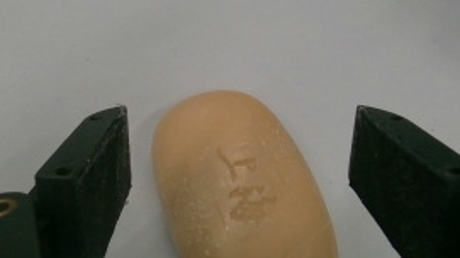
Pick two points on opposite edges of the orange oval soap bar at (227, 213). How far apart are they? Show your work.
Real span ≈ 5.8 cm
Opposite edges: (172, 235), (315, 180)
Span in the image = √((315 − 172)² + (235 − 180)²) = 153 px
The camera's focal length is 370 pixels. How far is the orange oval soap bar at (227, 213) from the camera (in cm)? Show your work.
Depth = focal length × real span ÷ span in the image = 370 × 5.8 ÷ 153 = 14.0 cm
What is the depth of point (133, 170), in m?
0.156
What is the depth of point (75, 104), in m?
0.172
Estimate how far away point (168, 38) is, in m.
0.195
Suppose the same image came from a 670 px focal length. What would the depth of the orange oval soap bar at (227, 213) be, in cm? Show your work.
Depth = focal length × real span ÷ span in the image = 670 × 5.8 ÷ 153 = 25.4 cm
